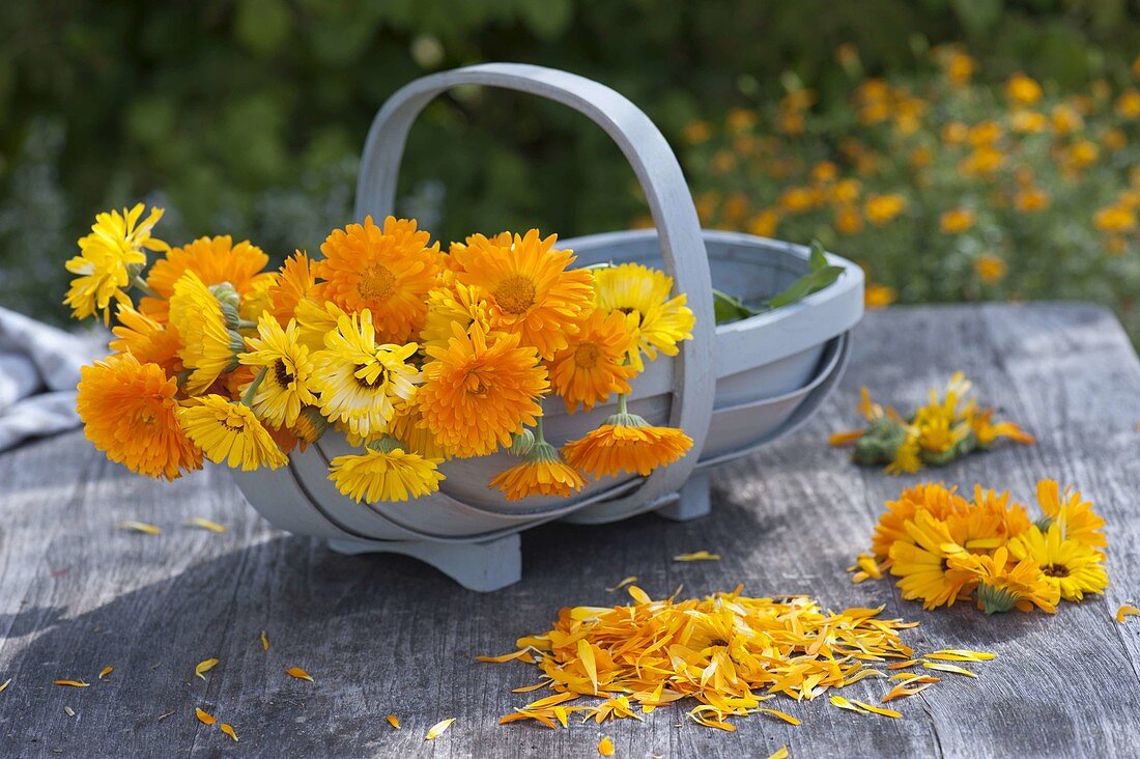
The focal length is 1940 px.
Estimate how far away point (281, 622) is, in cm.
105.5
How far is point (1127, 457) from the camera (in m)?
1.229
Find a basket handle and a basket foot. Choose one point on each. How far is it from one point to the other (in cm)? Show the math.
Basket handle: at (653, 186), depth ~ 102.2 cm
Basket foot: at (454, 558), depth ~ 108.4 cm
Offset across the image ~ 22.9 cm
Depth offset = 108.4 - 102.2 = 6.2 cm
Total distance = sqrt(offset across the image**2 + depth offset**2) = sqrt(22.9**2 + 6.2**2) = 23.7 cm
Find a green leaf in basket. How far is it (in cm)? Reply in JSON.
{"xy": [809, 279], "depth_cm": 114.9}
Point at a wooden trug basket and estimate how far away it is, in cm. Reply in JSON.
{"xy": [676, 393], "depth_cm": 104.5}
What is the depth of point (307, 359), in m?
0.948
